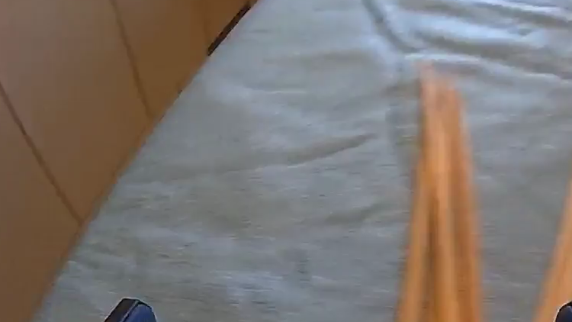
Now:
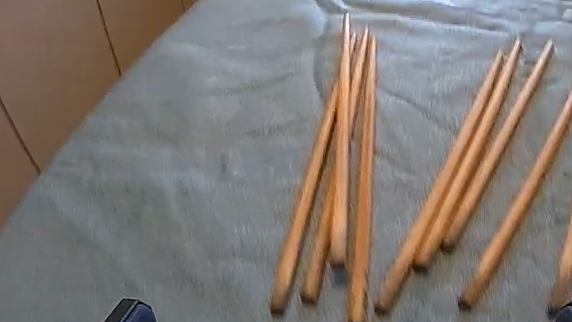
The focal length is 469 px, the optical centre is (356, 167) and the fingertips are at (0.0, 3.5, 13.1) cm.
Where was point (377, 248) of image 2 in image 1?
out of view
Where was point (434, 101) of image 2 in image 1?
[530, 180]
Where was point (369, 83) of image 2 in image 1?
[463, 157]
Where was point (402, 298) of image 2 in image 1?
out of view
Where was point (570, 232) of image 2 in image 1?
out of view
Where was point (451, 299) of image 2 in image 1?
out of view
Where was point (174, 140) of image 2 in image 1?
[237, 224]
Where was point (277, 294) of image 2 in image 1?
out of view
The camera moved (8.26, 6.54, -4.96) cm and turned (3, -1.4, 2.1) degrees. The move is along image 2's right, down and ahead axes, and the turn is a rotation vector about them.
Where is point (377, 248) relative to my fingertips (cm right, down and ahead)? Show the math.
Match in image 1: out of view, so can't triangulate
Depth ≈ 22.6 cm
Right of the camera = (x - centre x) · depth / focal length = (377 - 356) · 22.6 / 469 = 1.0 cm
Down from the camera = (y - centre y) · depth / focal length = (248 - 167) · 22.6 / 469 = 3.9 cm
From the fingertips = (right, down, depth) - fingertips = (1.0, 3.9, 22.6) - (0.0, 3.5, 13.1) = (1.0, 0.4, 9.5) cm
Is that point where the fingertips would close? no
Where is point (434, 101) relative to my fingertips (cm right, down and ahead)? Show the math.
Match in image 1: (530, 180)
Lens distortion: too large to triangulate
Depth ≈ 30.8 cm
Right of the camera = (x - centre x) · depth / focal length = (434 - 356) · 30.8 / 469 = 5.1 cm
Down from the camera = (y - centre y) · depth / focal length = (101 - 167) · 30.8 / 469 = -4.3 cm
From the fingertips = (right, down, depth) - fingertips = (5.1, -4.3, 30.8) - (0.0, 3.5, 13.1) = (5.1, -7.8, 17.7) cm
Is that point where the fingertips would close? no
